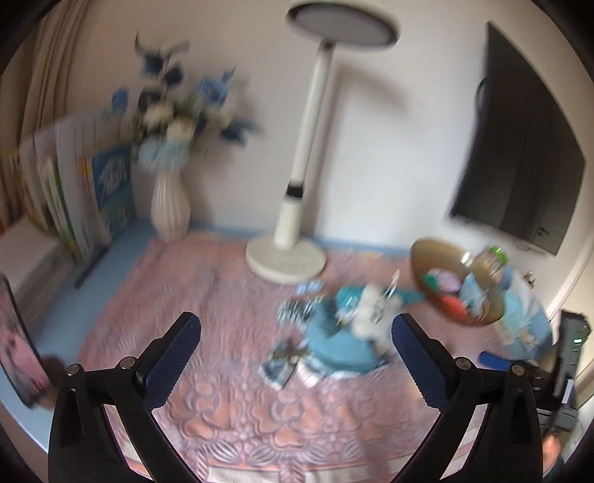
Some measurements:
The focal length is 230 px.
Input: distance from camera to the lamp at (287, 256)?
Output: 17.1 in
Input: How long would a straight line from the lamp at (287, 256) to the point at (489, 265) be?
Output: 24.9 in
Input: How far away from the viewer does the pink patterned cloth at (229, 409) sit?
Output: 7.9 in
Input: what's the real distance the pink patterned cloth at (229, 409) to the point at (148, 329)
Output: 6.1 in
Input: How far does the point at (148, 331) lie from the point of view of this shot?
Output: 9.9 in
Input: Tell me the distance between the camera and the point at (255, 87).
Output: 14.3 in
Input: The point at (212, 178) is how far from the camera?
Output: 18.3 in
